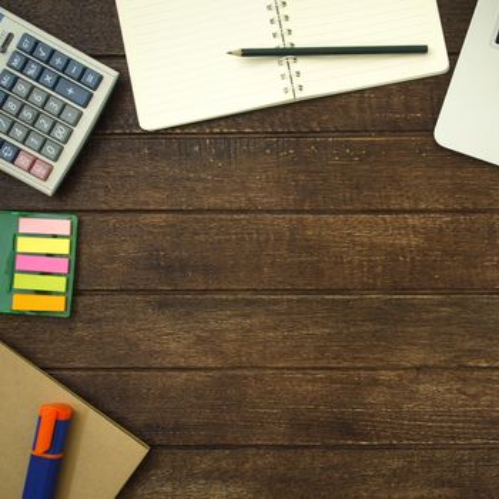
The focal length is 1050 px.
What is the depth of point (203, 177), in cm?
95.3
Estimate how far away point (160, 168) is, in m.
0.954
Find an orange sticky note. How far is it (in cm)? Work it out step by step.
Location: (39, 304)
Opposite edges: (12, 302), (66, 304)
Size in the image = √((66 − 12)² + (304 − 302)²) = 54 px
Real size ≈ 4.8 cm
Depth = focal length × real size / size in the image = 1050 × 4.8 / 54 = 93.3 cm
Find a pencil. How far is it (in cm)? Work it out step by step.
Location: (328, 50)
Opposite edges: (228, 53), (427, 49)
Size in the image = √((427 − 228)² + (53 − 49)²) = 199 px
Real size ≈ 17.7 cm
Depth = focal length × real size / size in the image = 1050 × 17.7 / 199 = 93.4 cm
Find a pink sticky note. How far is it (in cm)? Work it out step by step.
Location: (43, 264)
Opposite edges: (16, 263), (69, 265)
Size in the image = √((69 − 16)² + (265 − 263)²) = 53 px
Real size ≈ 4.7 cm
Depth = focal length × real size / size in the image = 1050 × 4.7 / 53 = 93.1 cm
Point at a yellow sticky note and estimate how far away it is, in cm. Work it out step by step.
Location: (43, 245)
Opposite edges: (17, 244), (69, 247)
Size in the image = √((69 − 17)² + (247 − 244)²) = 52 px
Real size ≈ 4.6 cm
Depth = focal length × real size / size in the image = 1050 × 4.6 / 52 = 92.9 cm
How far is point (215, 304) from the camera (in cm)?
94.4
